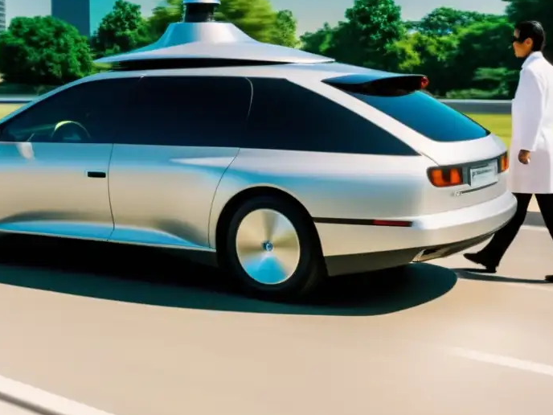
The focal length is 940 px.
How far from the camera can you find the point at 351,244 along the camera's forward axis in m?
6.00

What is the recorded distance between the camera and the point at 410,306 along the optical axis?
630cm

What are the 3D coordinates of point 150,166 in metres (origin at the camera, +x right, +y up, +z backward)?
(-0.89, 0.29, -6.66)

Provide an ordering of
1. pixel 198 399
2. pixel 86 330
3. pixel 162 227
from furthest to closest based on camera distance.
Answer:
pixel 162 227 > pixel 86 330 > pixel 198 399

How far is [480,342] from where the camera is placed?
5.44 m

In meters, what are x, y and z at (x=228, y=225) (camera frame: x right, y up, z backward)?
(-0.33, -0.12, -6.42)

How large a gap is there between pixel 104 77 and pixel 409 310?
9.54ft

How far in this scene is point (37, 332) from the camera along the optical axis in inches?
218

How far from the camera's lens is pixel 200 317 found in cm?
600

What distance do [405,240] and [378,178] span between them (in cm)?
42

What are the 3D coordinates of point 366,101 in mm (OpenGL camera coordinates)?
(586, 693, -6202)

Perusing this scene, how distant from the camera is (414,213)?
5897mm

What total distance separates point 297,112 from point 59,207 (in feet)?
6.76

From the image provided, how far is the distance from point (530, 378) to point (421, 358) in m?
0.59

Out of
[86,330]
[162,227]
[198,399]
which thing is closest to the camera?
[198,399]

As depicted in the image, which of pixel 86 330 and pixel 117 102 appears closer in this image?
pixel 86 330

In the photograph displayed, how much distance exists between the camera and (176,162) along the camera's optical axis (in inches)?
259

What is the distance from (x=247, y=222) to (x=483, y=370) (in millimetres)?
2006

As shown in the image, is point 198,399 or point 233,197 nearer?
point 198,399

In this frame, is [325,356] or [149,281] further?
[149,281]

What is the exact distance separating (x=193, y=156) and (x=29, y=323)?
5.33 feet

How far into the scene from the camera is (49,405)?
13.6 ft

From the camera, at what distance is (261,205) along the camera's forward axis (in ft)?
20.4
